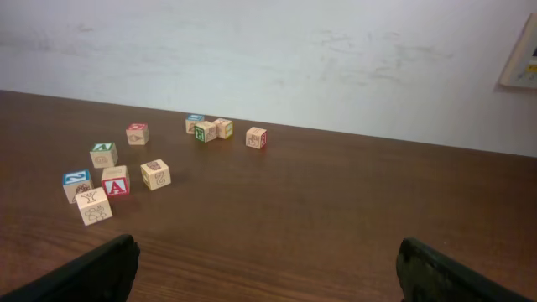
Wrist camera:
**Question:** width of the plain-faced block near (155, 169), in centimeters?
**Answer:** 3.9 centimeters

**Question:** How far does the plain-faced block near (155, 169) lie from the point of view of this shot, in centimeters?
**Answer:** 39.0 centimeters

